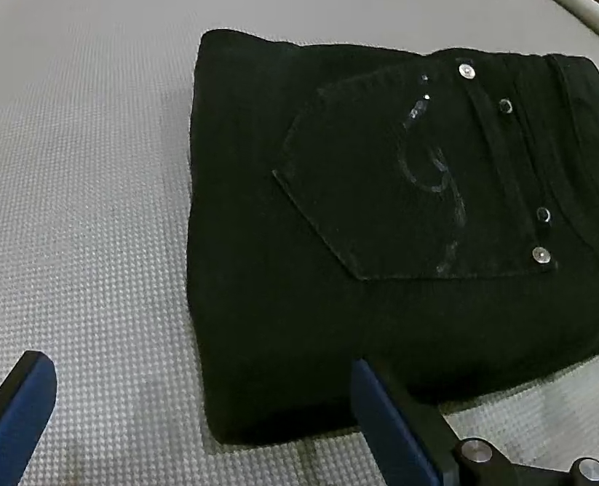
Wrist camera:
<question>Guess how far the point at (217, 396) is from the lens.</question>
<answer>164mm.</answer>
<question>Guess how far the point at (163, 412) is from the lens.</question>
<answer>168mm.</answer>
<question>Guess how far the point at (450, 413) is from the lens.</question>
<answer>179mm.</answer>
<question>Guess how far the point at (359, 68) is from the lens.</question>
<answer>231mm.</answer>
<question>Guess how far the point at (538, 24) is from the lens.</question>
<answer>460mm.</answer>
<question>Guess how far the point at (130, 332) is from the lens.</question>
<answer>185mm.</answer>
